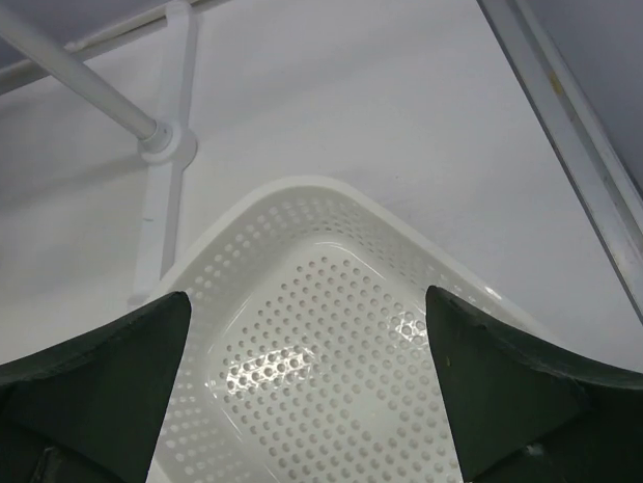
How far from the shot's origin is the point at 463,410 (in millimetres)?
110

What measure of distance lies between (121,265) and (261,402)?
0.207 metres

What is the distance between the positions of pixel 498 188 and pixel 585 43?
6.69 inches

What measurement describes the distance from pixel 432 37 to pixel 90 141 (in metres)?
0.407

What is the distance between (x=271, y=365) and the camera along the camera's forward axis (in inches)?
14.04

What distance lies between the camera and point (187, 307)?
0.149 metres

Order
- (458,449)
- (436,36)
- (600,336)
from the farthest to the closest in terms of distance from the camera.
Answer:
(436,36) > (600,336) > (458,449)

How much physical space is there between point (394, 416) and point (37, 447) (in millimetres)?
295

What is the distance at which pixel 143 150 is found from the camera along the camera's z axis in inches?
16.78

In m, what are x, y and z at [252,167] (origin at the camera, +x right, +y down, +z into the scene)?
(-0.072, -0.076, 0.428)

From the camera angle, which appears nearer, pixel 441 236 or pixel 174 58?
pixel 441 236

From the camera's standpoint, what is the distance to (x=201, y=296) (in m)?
0.337

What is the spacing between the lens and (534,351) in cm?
8.6

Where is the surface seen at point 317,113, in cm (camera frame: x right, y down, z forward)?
(-0.4, -13.4, 43.2)

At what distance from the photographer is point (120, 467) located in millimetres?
97

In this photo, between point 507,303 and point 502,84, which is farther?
point 502,84

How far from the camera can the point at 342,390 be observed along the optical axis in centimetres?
33.8

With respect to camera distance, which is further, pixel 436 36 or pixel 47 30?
pixel 47 30

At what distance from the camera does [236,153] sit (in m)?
0.437

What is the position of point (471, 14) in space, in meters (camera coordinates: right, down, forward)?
(0.159, -0.240, 0.433)

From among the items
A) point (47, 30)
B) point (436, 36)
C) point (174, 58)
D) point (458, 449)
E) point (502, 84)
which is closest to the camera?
point (458, 449)

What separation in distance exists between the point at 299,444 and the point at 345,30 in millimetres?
422

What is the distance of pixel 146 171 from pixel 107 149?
0.224 ft
